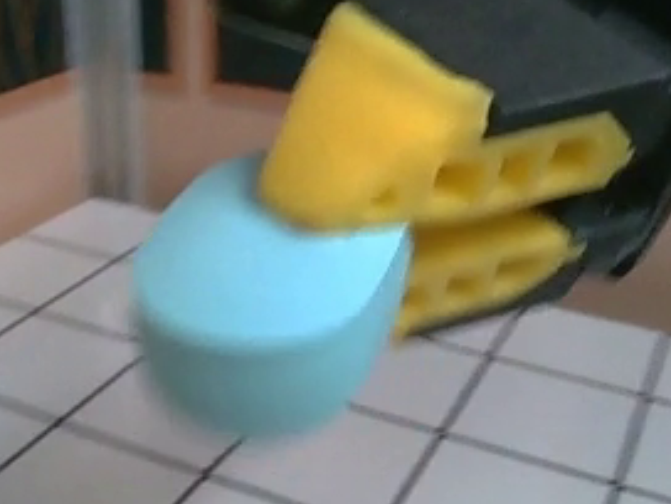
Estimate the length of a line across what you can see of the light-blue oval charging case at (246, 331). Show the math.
Real size ≈ 3.5 cm
Opposite edges: (201, 423), (297, 231)
Size in pixels = √((297 - 201)² + (423 - 231)²) = 215 px
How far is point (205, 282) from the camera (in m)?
0.15
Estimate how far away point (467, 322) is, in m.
0.21
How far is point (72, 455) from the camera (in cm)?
54.3
